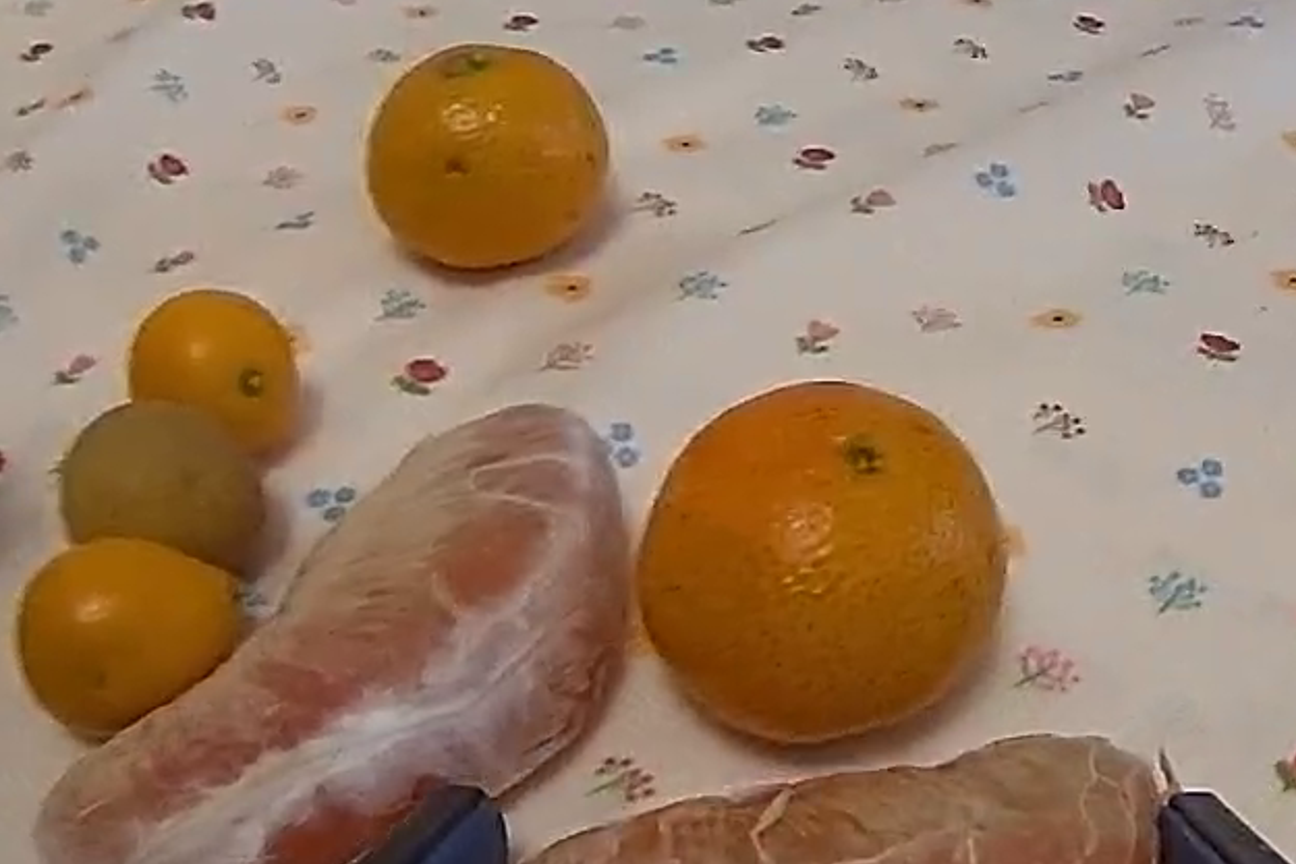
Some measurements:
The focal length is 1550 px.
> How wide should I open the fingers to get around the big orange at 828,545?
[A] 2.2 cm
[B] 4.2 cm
[B] 4.2 cm
